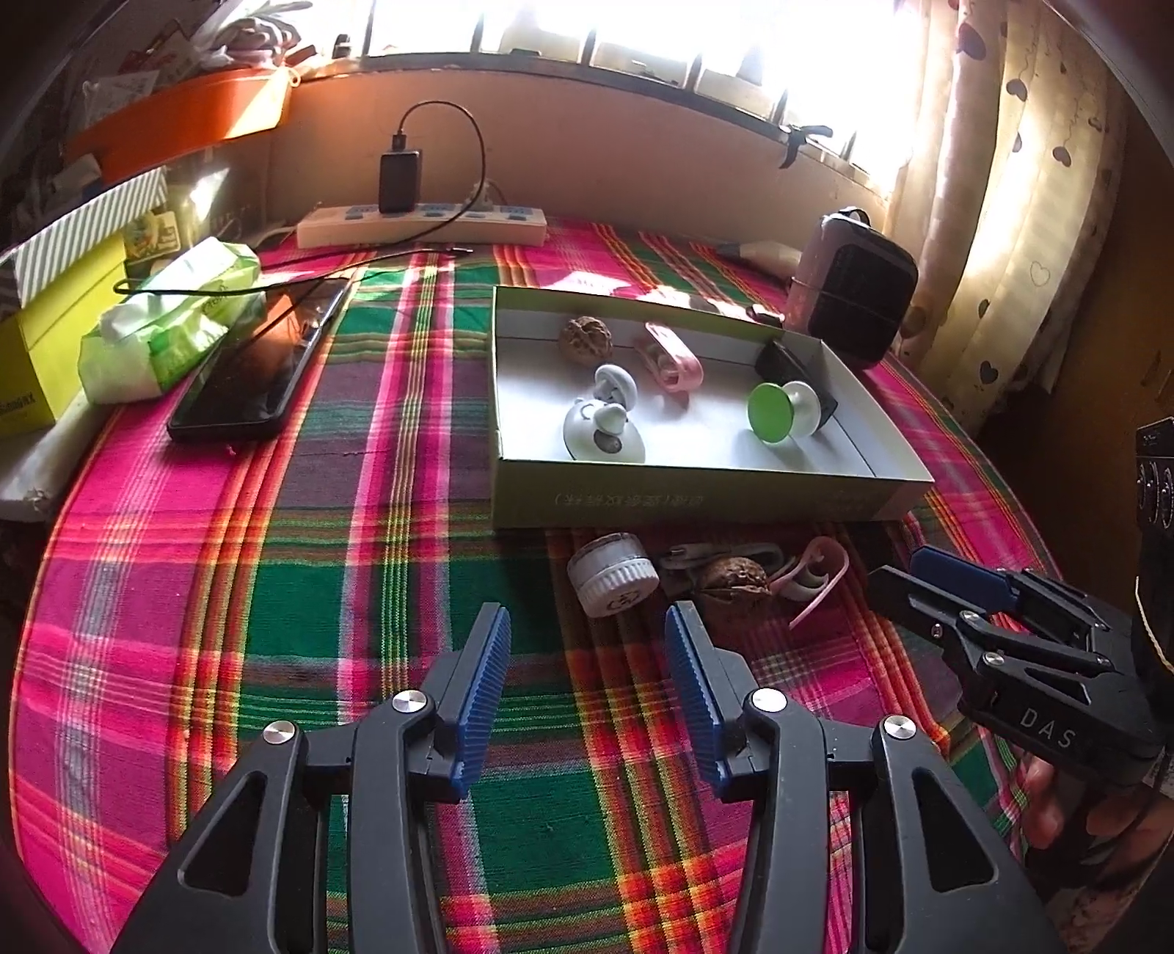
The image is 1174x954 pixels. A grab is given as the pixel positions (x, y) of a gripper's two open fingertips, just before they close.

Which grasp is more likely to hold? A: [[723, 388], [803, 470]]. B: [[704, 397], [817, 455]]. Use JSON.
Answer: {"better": "A", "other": "blocked"}

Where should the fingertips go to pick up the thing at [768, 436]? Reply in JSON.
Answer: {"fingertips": [[723, 393], [803, 465]]}

